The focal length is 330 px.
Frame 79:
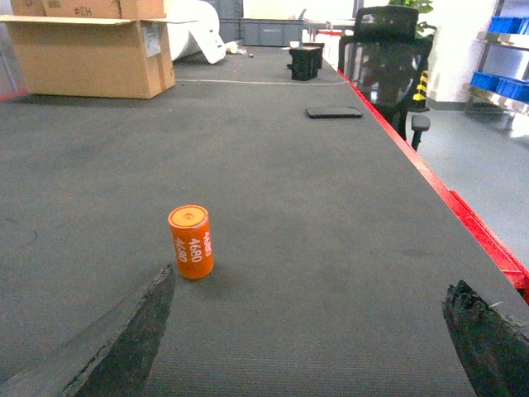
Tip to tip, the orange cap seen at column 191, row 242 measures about 4 inches.
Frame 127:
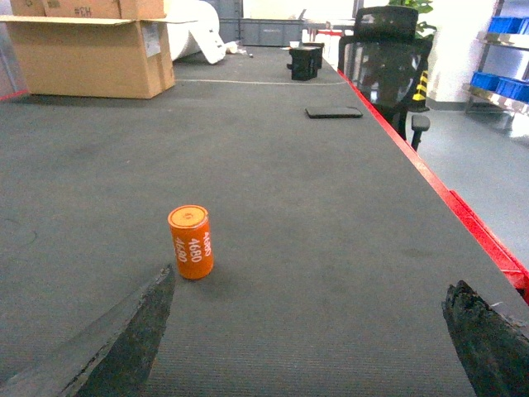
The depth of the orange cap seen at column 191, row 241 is 15 inches.
